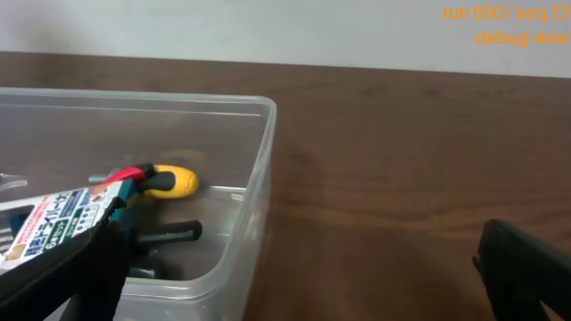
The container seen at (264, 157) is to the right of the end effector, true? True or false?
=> false
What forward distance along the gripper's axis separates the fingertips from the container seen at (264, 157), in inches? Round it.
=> Roughly 6 inches ahead of the tips.
